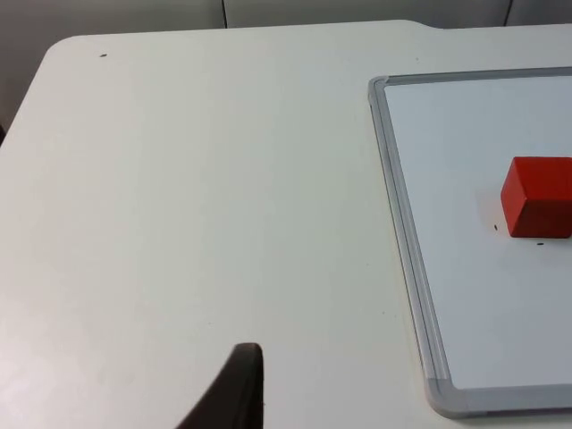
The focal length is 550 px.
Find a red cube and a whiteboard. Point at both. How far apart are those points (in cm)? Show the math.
Red cube: at (537, 189), depth ≈ 43.9 cm
Whiteboard: at (501, 288), depth ≈ 44.6 cm
Gap in the image plane ≈ 8.3 cm
Depth gap = 44.6 - 43.9 = 0.7 cm
Total distance = sqrt(gap in the image plane^2 + depth gap^2) = sqrt(8.3^2 + 0.7^2) = 8.3 cm
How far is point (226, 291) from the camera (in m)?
0.46
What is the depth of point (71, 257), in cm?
49.4
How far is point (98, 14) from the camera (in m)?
0.79
